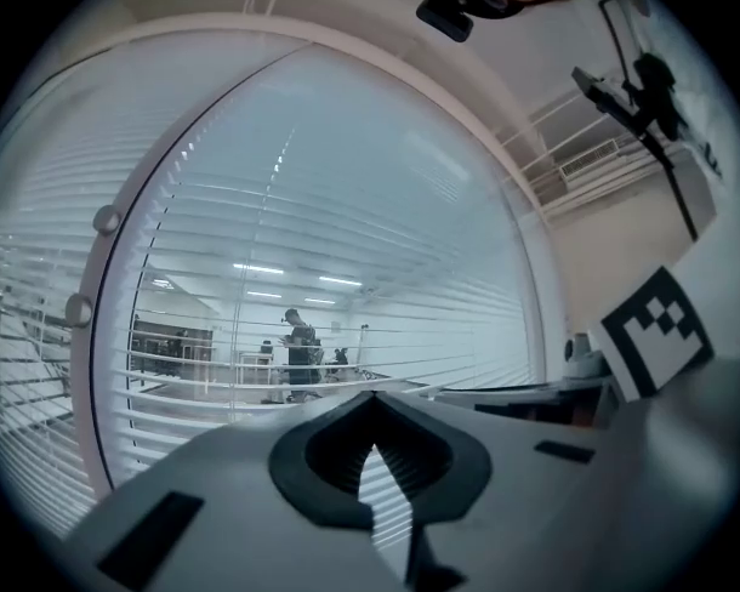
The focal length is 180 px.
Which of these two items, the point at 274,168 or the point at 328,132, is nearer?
the point at 274,168

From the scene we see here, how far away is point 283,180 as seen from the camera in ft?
0.701

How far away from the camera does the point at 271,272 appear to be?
0.626ft

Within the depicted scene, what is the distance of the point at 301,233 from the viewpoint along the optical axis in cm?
21.2

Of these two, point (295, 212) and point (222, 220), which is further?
point (295, 212)

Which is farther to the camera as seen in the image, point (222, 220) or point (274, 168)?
point (274, 168)

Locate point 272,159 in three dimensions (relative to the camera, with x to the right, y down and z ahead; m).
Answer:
(-0.141, -0.198, 0.211)

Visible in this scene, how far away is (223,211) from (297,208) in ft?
0.298

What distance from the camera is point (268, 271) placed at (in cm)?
19.0

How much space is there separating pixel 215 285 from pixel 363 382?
20.1 centimetres

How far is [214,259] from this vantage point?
0.160 meters

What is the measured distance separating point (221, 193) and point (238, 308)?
145mm

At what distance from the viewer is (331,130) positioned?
283 millimetres

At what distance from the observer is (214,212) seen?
16.3 cm

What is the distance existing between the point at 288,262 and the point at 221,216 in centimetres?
9.8

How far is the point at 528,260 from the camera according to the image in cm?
63.8

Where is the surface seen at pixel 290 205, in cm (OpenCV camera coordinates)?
(-10.2, -11.7, 21.2)

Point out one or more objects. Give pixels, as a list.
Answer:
- standing person [301,351]
